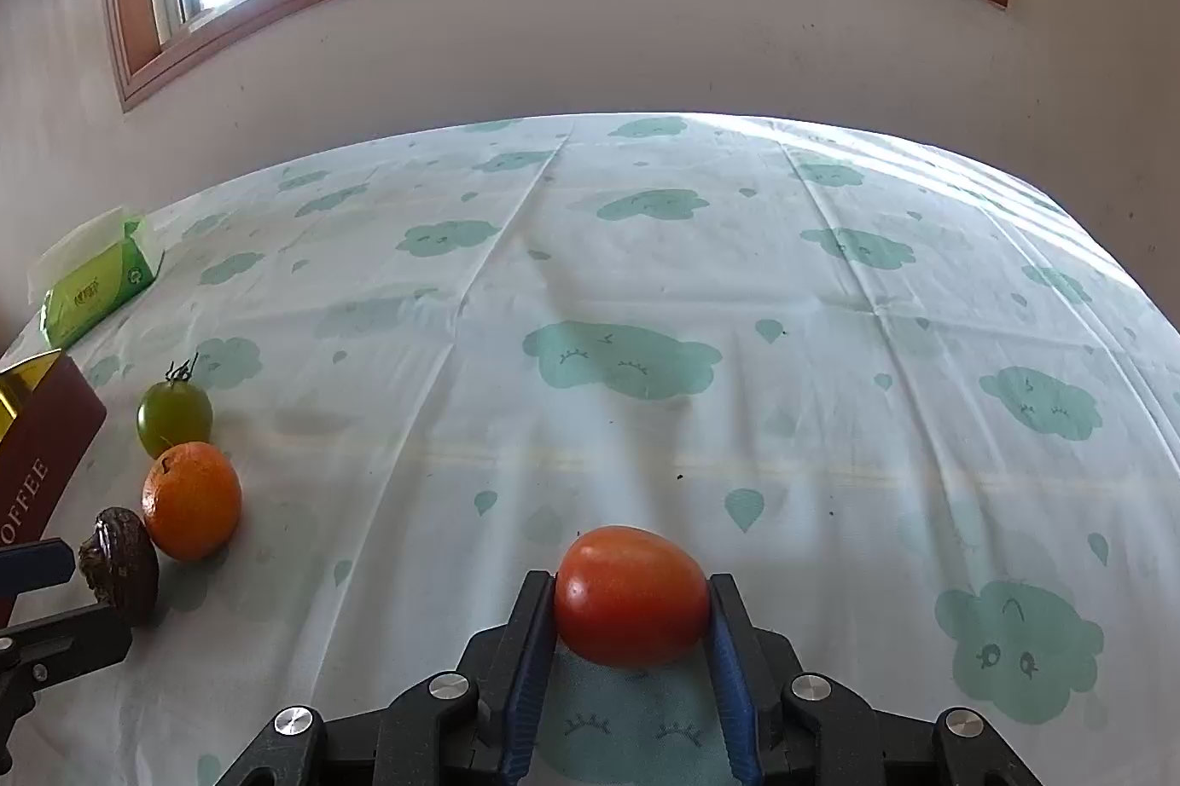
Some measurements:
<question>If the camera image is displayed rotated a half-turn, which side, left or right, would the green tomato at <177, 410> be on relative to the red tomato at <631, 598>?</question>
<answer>right</answer>
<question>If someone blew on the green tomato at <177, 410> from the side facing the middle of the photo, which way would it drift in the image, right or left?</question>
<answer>left</answer>
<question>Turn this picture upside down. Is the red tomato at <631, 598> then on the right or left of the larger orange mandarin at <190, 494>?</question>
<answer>left</answer>
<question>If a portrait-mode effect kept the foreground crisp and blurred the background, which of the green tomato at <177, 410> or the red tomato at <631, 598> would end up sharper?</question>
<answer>the red tomato</answer>
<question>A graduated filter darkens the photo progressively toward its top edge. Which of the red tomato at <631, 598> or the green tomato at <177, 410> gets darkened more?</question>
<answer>the green tomato</answer>
